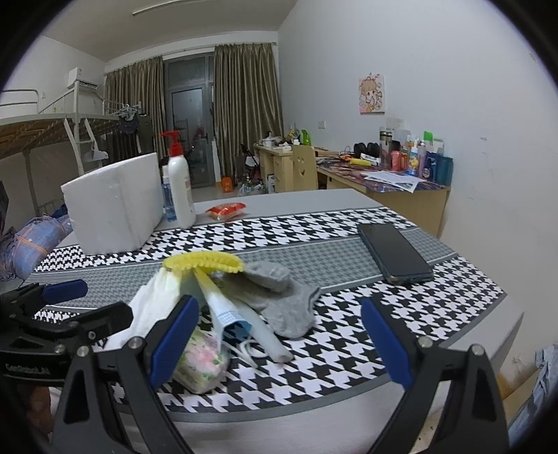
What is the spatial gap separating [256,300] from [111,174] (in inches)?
12.09

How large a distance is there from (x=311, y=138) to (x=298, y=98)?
757 millimetres

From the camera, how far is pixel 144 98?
261.9 cm

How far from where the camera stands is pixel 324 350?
169 millimetres

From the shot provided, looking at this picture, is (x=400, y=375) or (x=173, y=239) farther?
(x=173, y=239)

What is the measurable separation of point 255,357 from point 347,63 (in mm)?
2066

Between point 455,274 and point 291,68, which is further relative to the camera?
point 291,68

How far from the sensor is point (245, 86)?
3043 mm

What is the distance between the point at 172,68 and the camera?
263.8 centimetres

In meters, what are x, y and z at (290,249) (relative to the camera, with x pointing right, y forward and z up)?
(0.017, 0.328, -0.018)

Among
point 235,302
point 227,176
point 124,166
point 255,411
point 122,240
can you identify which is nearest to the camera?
point 255,411

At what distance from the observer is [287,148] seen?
1.958 meters

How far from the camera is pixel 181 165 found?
1.189ft

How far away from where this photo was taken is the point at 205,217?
0.459 m

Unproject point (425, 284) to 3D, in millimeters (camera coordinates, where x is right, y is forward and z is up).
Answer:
(196, 233, -62)

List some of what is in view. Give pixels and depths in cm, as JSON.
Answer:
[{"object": "grey sock", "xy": [279, 297], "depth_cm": 22.6}, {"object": "white foam block", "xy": [115, 206], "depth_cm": 28.7}, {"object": "floral tissue pack", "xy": [202, 363], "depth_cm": 13.3}, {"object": "yellow sponge", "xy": [203, 261], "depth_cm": 19.6}, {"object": "houndstooth cloth", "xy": [349, 227], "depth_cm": 39.0}, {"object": "red snack packet", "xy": [226, 211], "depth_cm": 42.6}]

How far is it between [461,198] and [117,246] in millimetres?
1283

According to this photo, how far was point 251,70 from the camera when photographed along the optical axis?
9.598ft
